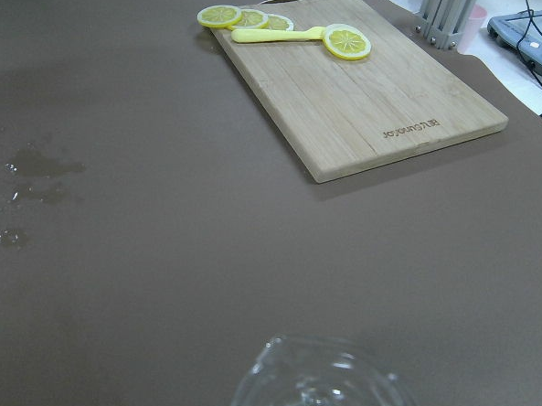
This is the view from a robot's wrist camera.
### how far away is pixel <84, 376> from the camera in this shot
266 millimetres

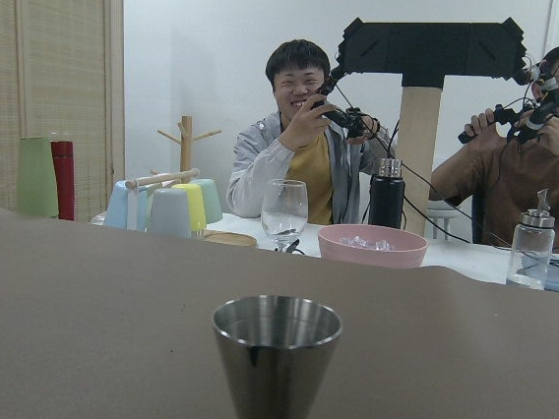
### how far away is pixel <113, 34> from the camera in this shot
1953 millimetres

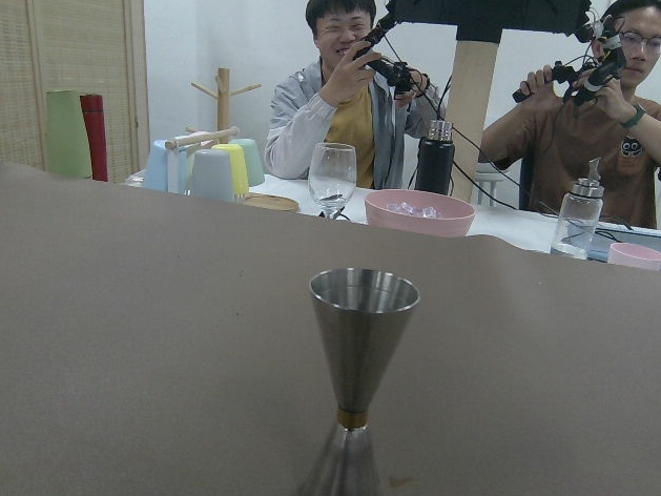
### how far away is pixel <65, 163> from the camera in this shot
855 millimetres

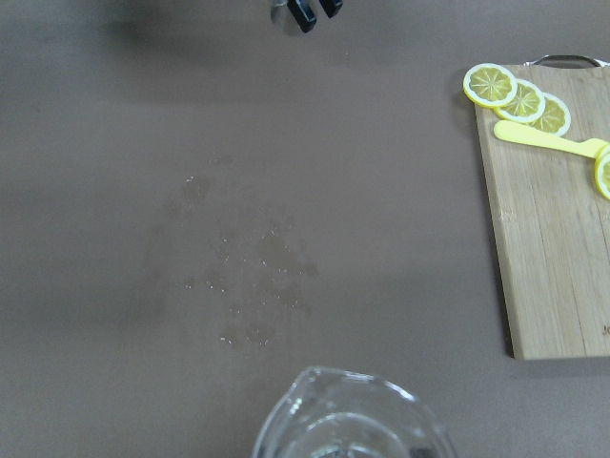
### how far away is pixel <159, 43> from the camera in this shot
514 millimetres

